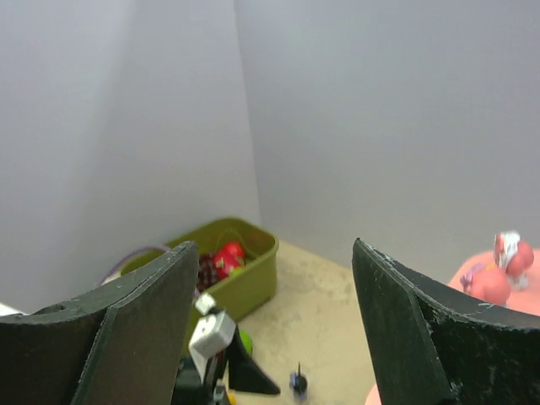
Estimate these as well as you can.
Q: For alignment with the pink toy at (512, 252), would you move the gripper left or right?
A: Right.
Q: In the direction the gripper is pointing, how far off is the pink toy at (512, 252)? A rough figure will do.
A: 4 in.
